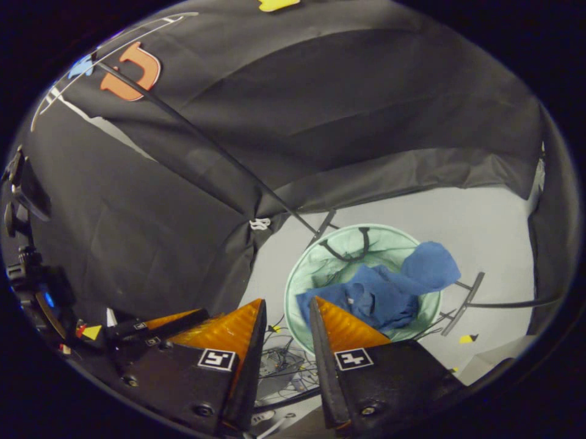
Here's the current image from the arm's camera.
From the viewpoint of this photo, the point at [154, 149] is 689 mm away.
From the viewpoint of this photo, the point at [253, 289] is 1194 mm away.
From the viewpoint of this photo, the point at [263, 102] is 523 mm away.
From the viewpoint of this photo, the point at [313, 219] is 1154 mm away.
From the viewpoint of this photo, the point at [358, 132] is 610 mm away.
